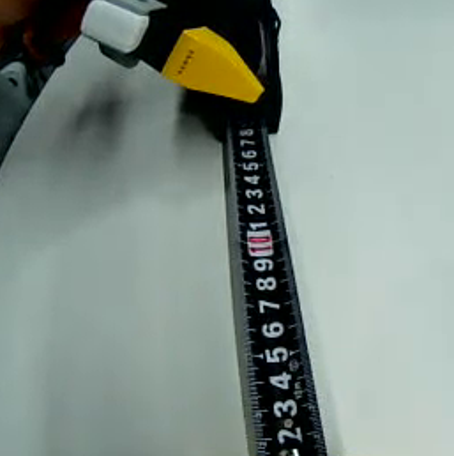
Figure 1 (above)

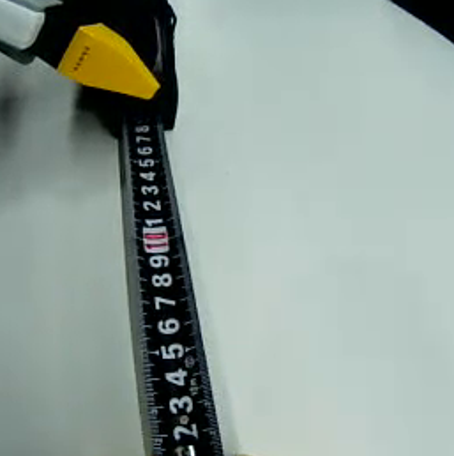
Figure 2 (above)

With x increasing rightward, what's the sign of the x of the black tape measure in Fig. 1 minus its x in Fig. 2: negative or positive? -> positive
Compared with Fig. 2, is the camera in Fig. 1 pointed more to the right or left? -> left
